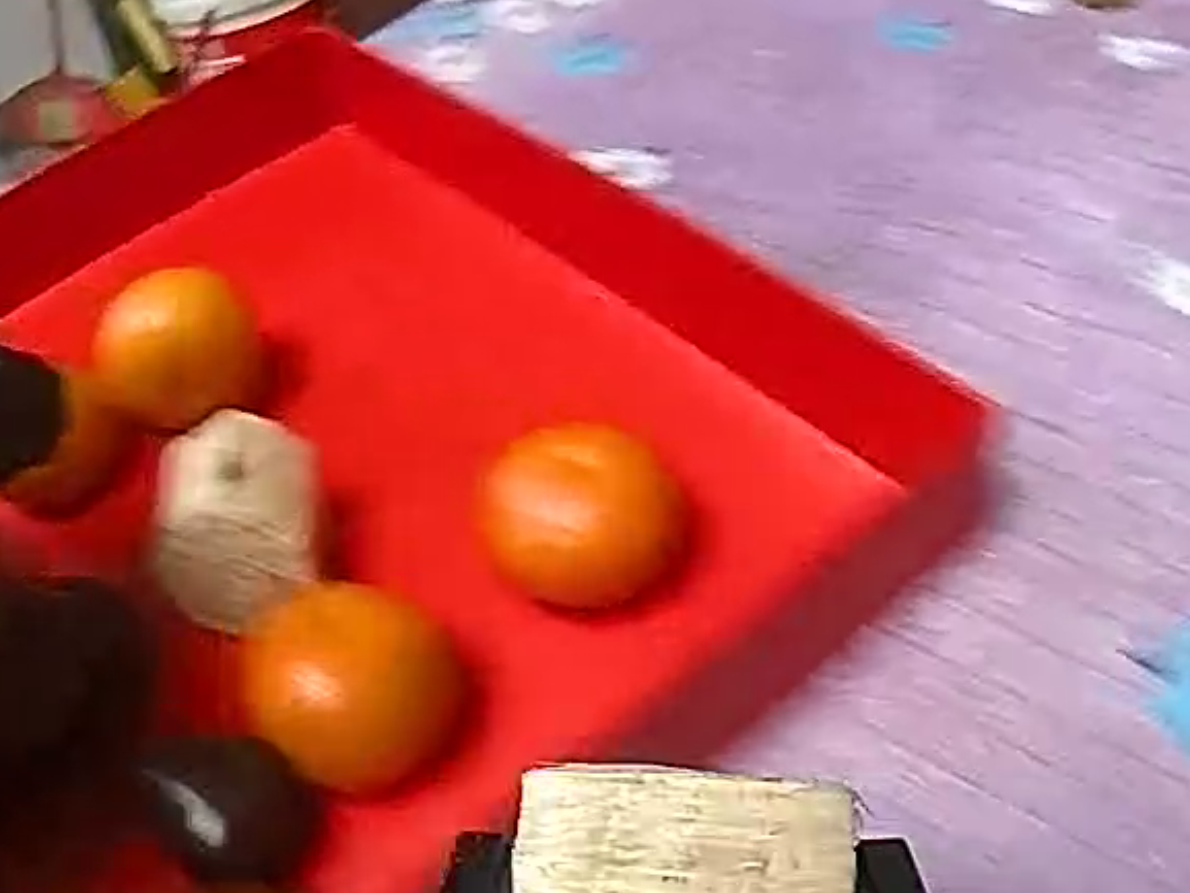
**In this photo, would you say the red tray at 452,287 is down or up from the small orange at 349,679? Format: JSON**
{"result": "up"}

**Toward the red tray at 452,287: does the small orange at 349,679 go closer to the camera or farther from the camera? Format: JSON**
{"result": "farther"}

**Is the small orange at 349,679 narrow enough to fit between gripper fingers that open to 6 cm? Format: JSON**
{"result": true}

**In this wrist photo, which way must the small orange at 349,679 be shifted sideways to sit at the horizontal centre? Format: JSON**
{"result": "right"}

